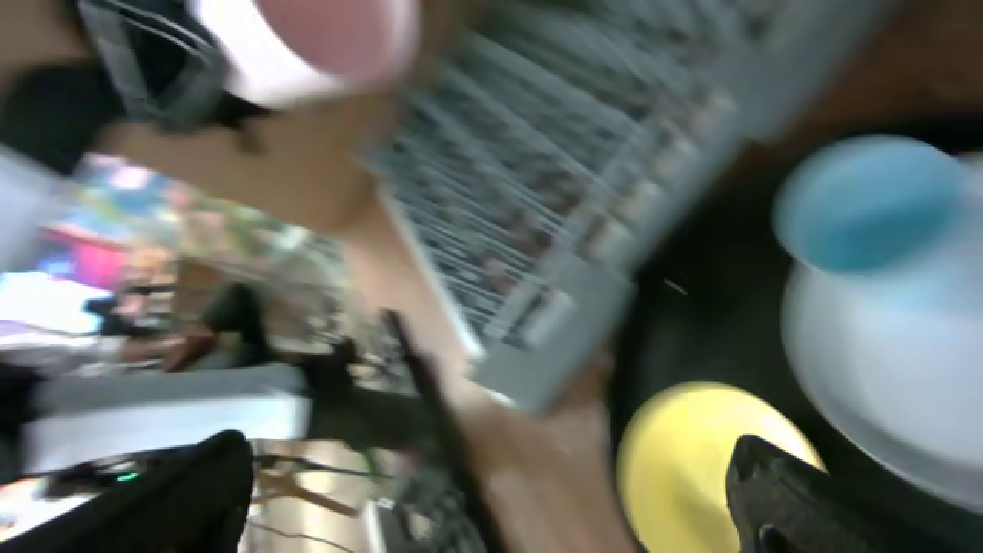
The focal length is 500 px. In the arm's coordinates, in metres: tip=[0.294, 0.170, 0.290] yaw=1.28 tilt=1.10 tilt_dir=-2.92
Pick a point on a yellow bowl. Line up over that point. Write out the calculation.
Yellow bowl: at (693, 460)
Going straight down, the gripper lands at: (848, 500)
Gap right in the picture ≈ -0.086 m
Gap up in the picture ≈ 0.028 m
Picture right, in the arm's axes = (cos(yaw), sin(yaw)) = (cos(1.28), sin(1.28)) = (0.287, 0.958)
Picture up, in the arm's axes = (-sin(yaw), cos(yaw)) = (-0.958, 0.287)
Move = gap right × picture right + gap up × picture up = -0.086 × (0.287, 0.958) + 0.028 × (-0.958, 0.287) = (-0.052, -0.074) m
Goal = tip + move = (0.294, 0.170) + (-0.052, -0.074) = (0.242, 0.096) m
Distance to move = √((-0.052)² + (-0.074)²) = 0.090 m
Already lined up (within 0.02 m)? 0.090 ≥ 0.02, so no
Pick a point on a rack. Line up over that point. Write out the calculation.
Rack: at (616, 169)
Going straight down, the gripper lands at: (848, 500)
Gap right in the picture ≈ -0.070 m
Gap up in the picture ≈ 0.224 m
Picture right, in the arm's axes = (cos(yaw), sin(yaw)) = (cos(1.28), sin(1.28)) = (0.287, 0.958)
Picture up, in the arm's axes = (-sin(yaw), cos(yaw)) = (-0.958, 0.287)
Move = gap right × picture right + gap up × picture up = -0.070 × (0.287, 0.958) + 0.224 × (-0.958, 0.287) = (-0.235, -0.003) m
Goal = tip + move = (0.294, 0.170) + (-0.235, -0.003) = (0.059, 0.167) m
Distance to move = √((-0.235)² + (-0.003)²) = 0.235 m
Already lined up (within 0.02 m)? 0.235 ≥ 0.02, so no
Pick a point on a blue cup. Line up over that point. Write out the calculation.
Blue cup: at (868, 200)
Going straight down, the gripper lands at: (848, 500)
Gap right in the picture ≈ 0.062 m
Gap up in the picture ≈ 0.156 m
Picture right, in the arm's axes = (cos(yaw), sin(yaw)) = (cos(1.28), sin(1.28)) = (0.287, 0.958)
Picture up, in the arm's axes = (-sin(yaw), cos(yaw)) = (-0.958, 0.287)
Move = gap right × picture right + gap up × picture up = 0.062 × (0.287, 0.958) + 0.156 × (-0.958, 0.287) = (-0.132, 0.104) m
Goal = tip + move = (0.294, 0.170) + (-0.132, 0.104) = (0.162, 0.274) m
Distance to move = √((-0.132)² + 0.104²) = 0.168 m
Already lined up (within 0.02 m)? 0.168 ≥ 0.02, so no
